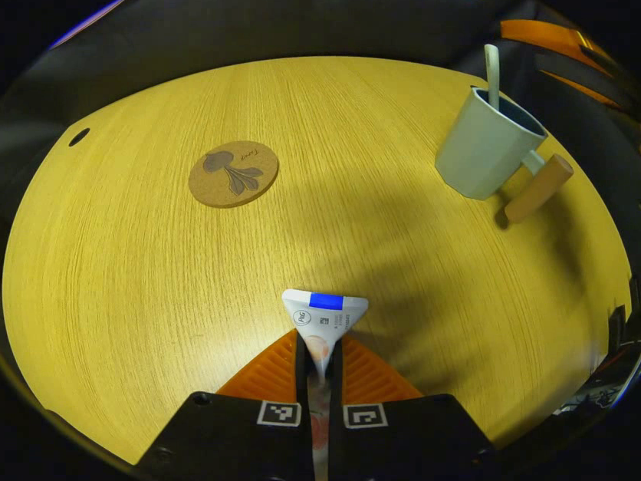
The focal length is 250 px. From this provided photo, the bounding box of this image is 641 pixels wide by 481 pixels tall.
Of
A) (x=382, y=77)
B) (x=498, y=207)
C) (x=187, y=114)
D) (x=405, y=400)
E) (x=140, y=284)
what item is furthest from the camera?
(x=382, y=77)

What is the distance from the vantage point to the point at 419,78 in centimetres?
36.6

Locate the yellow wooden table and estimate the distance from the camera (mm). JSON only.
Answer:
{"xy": [140, 290], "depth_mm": 153}

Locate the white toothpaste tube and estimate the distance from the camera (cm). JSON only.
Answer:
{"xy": [324, 311], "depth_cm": 13.1}

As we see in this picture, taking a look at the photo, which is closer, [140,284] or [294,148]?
[140,284]

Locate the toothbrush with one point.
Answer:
(491, 74)

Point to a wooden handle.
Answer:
(538,189)

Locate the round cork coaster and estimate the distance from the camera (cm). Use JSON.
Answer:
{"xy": [233, 174], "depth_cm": 20.6}

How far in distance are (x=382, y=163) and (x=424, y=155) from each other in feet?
0.183

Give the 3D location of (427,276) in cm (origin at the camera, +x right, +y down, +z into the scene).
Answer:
(8.1, 3.1, 17.2)

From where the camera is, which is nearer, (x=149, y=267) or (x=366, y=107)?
(x=149, y=267)

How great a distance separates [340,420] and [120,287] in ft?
0.647

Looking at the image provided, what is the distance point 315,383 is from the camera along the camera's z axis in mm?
107

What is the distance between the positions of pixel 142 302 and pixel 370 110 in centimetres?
34.3

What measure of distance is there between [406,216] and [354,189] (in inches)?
2.06

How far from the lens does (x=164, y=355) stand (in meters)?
0.133

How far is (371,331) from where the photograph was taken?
152 millimetres

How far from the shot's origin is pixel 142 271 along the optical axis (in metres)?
0.161

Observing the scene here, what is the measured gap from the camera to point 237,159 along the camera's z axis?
8.46 inches

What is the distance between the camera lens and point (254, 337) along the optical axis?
0.146 m

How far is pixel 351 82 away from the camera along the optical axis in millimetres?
321

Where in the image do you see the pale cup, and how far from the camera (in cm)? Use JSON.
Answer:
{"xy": [484, 147], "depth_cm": 15.5}

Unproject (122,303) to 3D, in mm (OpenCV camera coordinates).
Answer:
(-162, 58, 146)
